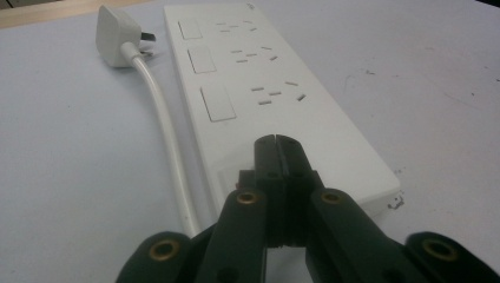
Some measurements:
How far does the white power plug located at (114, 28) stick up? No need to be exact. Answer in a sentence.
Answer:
In this pose, the height of the white power plug located at (114, 28) is 36 millimetres.
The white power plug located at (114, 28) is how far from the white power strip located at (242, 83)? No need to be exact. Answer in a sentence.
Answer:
The direct distance between the white power strip located at (242, 83) and the white power plug located at (114, 28) works out to 102 millimetres.
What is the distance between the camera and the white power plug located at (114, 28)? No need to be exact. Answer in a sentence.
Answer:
The estimated depth of the white power plug located at (114, 28) from the camera is 178 millimetres.
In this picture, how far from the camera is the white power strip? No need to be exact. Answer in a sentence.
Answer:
The white power strip appears at a camera distance of 159 millimetres.
